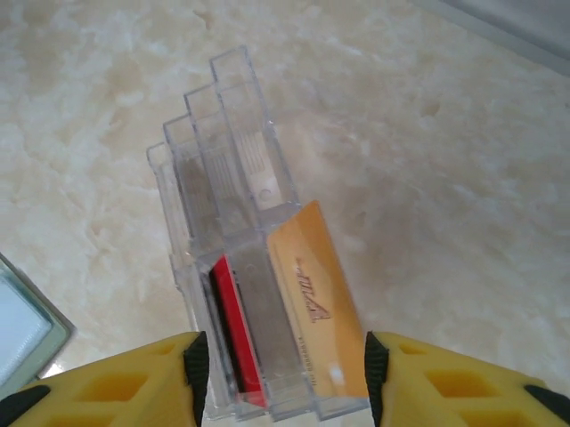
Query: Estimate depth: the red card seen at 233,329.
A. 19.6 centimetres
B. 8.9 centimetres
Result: A
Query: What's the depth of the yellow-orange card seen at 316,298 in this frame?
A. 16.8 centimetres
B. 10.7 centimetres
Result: A
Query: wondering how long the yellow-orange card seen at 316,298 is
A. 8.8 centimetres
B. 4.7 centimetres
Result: A
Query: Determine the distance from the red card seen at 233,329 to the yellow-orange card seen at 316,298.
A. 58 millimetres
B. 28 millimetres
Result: A
